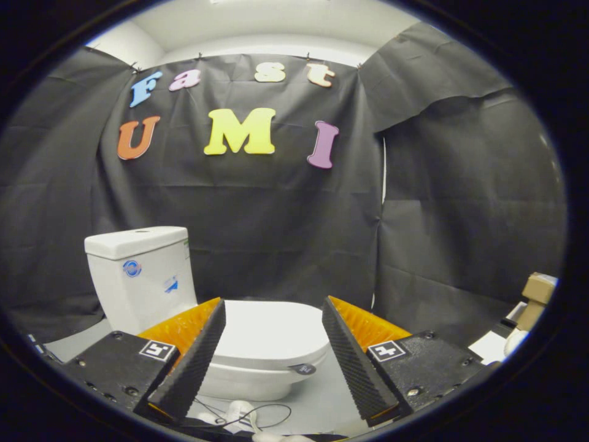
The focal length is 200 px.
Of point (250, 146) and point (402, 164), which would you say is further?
point (250, 146)

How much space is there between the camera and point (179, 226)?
3.308ft

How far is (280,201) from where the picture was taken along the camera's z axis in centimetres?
107.8

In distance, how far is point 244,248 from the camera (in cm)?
109.4

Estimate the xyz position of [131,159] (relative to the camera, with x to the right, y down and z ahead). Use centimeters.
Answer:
(-103.5, -46.5, 88.2)

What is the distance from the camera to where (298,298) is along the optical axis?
118.5 cm

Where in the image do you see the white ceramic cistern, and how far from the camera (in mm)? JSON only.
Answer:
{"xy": [140, 276], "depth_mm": 334}

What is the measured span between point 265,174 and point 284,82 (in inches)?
29.96

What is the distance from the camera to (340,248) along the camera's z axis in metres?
1.138

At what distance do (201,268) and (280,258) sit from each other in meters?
0.488

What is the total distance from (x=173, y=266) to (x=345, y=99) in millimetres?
1380

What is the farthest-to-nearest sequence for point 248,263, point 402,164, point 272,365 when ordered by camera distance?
point 248,263
point 402,164
point 272,365

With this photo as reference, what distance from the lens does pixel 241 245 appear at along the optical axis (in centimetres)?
108.8

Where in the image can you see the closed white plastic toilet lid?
[264,334]

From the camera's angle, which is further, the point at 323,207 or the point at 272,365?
the point at 323,207

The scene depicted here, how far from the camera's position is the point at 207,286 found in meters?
1.098

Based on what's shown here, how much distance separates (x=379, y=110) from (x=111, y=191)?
1.790 m

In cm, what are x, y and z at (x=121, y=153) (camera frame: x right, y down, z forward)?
(-113.9, -53.7, 85.0)

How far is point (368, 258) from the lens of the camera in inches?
43.22
